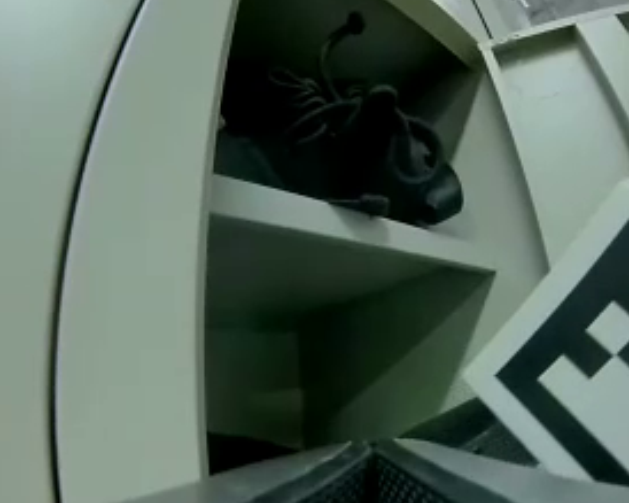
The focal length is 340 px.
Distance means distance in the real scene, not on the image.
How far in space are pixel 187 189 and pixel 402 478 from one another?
0.100 m

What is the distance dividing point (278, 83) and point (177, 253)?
19.2 cm

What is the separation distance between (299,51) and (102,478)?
344 mm

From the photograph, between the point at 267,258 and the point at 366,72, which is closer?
the point at 267,258

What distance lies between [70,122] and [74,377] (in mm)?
65

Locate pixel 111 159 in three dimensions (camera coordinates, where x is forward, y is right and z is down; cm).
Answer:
(8.7, -5.4, -2.5)

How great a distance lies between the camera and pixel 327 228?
19.3 centimetres

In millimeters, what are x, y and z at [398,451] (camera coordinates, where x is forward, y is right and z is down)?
(94, 24, 61)

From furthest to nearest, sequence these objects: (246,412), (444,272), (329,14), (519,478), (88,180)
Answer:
1. (246,412)
2. (444,272)
3. (329,14)
4. (88,180)
5. (519,478)

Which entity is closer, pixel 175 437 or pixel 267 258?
pixel 175 437

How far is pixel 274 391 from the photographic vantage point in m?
0.498

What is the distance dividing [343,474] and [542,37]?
15.49 inches

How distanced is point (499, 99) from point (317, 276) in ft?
0.806

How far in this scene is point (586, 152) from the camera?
0.233 metres

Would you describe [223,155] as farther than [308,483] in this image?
Yes

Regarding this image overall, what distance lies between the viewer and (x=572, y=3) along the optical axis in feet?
10.590

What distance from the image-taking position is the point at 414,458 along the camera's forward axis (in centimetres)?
8.6

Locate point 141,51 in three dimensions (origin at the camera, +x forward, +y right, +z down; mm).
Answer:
(99, -56, -63)

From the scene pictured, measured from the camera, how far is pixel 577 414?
0.196 ft

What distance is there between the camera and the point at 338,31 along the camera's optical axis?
0.256 meters

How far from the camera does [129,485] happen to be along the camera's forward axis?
0.067m

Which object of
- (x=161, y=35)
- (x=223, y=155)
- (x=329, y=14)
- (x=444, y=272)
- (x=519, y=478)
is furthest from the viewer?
(x=444, y=272)

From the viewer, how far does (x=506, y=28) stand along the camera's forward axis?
0.371 metres
